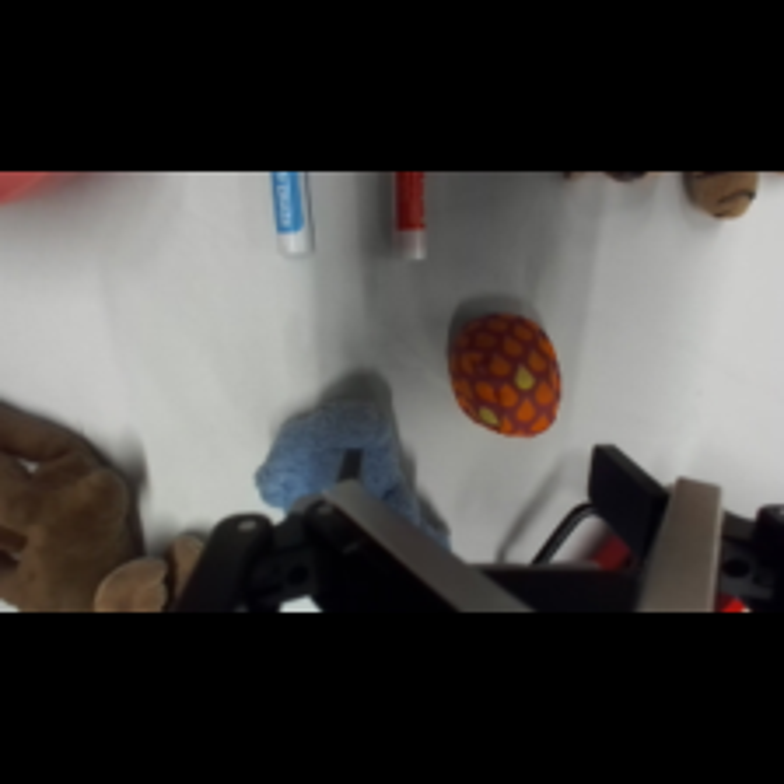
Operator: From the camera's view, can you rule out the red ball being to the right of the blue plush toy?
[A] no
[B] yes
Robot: [A]
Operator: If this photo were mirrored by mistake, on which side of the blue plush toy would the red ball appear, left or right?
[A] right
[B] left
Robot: [B]
